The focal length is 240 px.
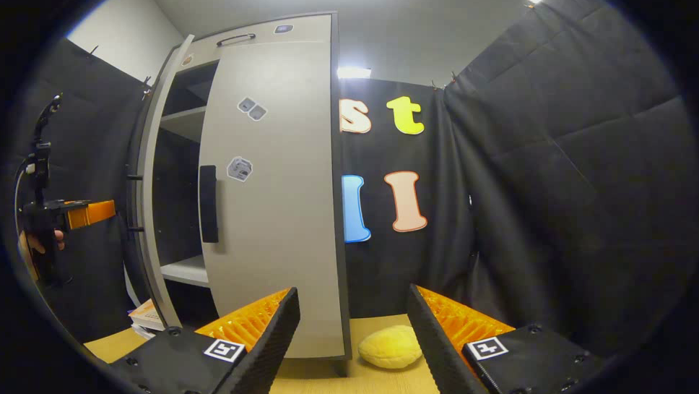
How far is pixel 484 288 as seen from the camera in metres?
0.88

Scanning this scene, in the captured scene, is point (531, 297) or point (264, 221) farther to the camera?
point (531, 297)

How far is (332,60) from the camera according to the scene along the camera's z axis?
41.7cm

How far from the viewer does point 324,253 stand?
0.39 metres

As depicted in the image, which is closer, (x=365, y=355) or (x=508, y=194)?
(x=365, y=355)

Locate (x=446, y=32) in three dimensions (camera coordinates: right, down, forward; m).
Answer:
(0.902, -1.732, 1.472)

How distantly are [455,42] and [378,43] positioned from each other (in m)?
0.78

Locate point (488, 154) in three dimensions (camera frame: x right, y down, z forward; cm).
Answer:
(61.6, -21.1, 87.4)

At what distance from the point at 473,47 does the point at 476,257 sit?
2.22 metres

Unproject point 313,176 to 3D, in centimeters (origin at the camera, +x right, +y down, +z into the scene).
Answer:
(-6.3, -3.9, 39.1)

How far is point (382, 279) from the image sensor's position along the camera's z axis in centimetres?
98.8

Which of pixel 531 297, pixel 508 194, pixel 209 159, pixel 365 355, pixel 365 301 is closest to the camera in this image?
pixel 209 159

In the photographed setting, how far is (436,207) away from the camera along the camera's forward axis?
3.435 ft

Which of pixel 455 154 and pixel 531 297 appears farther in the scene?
pixel 455 154

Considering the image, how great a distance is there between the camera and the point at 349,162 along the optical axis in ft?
3.29

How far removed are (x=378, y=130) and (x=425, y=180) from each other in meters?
0.35

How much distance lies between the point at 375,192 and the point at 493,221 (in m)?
0.55

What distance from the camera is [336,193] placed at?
1.317ft

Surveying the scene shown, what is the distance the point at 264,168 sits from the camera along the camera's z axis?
370 mm

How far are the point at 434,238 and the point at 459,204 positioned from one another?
0.728ft

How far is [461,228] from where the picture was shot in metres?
1.01

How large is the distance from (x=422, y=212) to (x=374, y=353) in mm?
732

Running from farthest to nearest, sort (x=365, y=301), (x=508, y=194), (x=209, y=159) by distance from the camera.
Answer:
(x=365, y=301) > (x=508, y=194) > (x=209, y=159)
